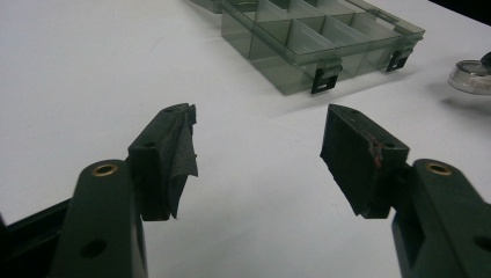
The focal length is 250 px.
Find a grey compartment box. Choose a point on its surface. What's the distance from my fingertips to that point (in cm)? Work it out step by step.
Where the fingertips would meet: at (256, 128), depth ≈ 10.8 cm
Grey compartment box: at (313, 43), depth ≈ 32.2 cm
Ahead = object depth - fingertip depth = 32.2 - 10.8 = 21.4 cm
Right of the fingertips ≈ 8.2 cm
Down from the fingertips ≈ -11.9 cm
Distance = √(ahead² + right² + down²) = √(21.4² + 8.2² + (-11.9)²) = 25.8 cm
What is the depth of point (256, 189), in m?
0.21
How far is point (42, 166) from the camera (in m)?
0.18
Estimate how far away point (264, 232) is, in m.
0.18
